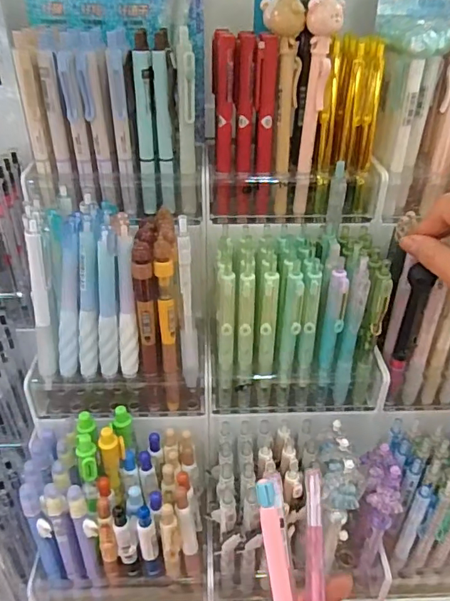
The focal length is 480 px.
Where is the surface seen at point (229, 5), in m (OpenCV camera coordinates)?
(0.004, -0.275, 0.447)

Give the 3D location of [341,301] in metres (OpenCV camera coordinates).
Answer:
(0.084, 0.001, 0.345)

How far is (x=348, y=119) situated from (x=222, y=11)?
7.46 inches

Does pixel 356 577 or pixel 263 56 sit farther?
pixel 356 577

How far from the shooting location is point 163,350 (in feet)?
1.195

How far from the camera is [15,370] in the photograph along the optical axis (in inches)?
14.99

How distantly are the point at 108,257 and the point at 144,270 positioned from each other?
0.026 m

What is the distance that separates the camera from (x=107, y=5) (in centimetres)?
37.5

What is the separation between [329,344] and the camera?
36.8cm

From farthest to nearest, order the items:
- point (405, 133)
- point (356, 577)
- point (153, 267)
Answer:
point (356, 577) > point (405, 133) > point (153, 267)

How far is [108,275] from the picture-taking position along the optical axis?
32.6cm

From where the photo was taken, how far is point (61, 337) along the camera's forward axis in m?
0.359

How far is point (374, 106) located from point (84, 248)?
233 mm

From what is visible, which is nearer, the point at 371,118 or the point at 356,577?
the point at 371,118

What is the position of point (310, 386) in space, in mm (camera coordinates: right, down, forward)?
(70, 71, 393)

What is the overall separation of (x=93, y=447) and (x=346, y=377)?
0.203 m

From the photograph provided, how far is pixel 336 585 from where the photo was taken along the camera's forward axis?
0.282 meters

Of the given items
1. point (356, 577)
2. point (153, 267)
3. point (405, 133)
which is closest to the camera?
point (153, 267)

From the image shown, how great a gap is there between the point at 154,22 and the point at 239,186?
145 mm

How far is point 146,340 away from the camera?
357 millimetres

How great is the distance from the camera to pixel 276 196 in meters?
0.388

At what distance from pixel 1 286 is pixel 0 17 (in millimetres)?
205

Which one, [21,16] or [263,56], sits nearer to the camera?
[263,56]
